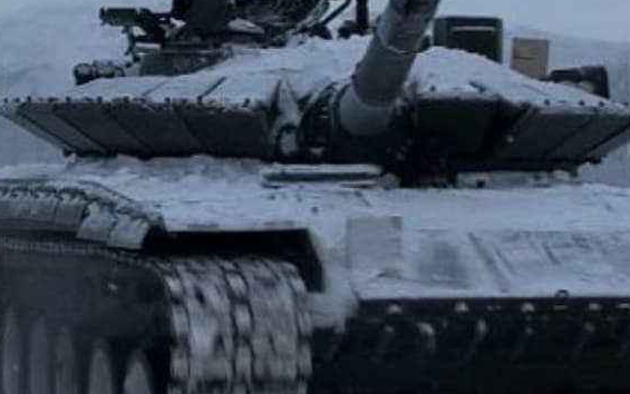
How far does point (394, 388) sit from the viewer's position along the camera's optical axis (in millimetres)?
7811

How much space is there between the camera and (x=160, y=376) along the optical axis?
7671 millimetres

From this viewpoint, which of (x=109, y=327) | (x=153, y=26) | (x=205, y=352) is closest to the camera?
(x=205, y=352)

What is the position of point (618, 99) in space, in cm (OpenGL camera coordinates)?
(151, 48, -954)

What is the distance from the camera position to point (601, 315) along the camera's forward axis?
747cm

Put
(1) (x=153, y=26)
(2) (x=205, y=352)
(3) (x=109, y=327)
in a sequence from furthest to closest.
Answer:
1. (1) (x=153, y=26)
2. (3) (x=109, y=327)
3. (2) (x=205, y=352)

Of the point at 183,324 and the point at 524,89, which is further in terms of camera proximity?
the point at 524,89

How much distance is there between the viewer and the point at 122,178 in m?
8.71

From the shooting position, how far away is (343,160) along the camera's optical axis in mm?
8538

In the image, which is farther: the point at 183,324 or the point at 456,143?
the point at 456,143

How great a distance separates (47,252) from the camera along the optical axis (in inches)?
359

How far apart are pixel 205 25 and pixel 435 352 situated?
3.29 m

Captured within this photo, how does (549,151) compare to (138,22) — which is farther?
(138,22)

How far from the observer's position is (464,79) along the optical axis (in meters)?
8.69

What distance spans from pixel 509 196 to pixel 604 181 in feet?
4.38

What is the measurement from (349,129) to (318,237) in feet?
3.10

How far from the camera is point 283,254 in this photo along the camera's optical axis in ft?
25.0

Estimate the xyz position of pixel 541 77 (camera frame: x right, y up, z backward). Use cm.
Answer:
(118, 63, -1001)

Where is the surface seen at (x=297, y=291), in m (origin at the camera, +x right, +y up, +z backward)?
(-0.07, -0.35, -7.21)

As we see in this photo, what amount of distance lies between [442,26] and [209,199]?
291cm

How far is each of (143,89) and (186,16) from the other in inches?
50.7

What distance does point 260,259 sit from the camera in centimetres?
744

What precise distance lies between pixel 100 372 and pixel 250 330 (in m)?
1.73
